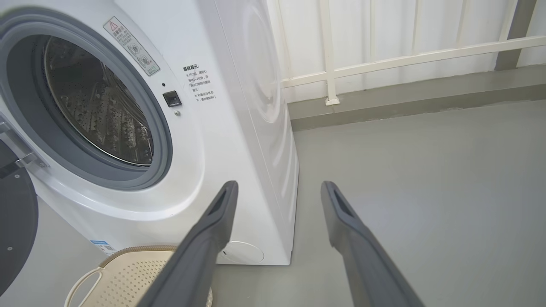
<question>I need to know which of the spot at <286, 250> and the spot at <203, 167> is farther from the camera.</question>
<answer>The spot at <286, 250>.</answer>
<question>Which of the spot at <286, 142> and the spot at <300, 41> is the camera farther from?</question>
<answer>The spot at <300, 41>.</answer>
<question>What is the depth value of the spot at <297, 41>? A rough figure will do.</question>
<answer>96 centimetres.</answer>
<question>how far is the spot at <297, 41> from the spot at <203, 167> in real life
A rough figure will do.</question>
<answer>84 centimetres.</answer>
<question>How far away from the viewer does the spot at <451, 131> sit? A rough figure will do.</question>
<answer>82 centimetres.</answer>
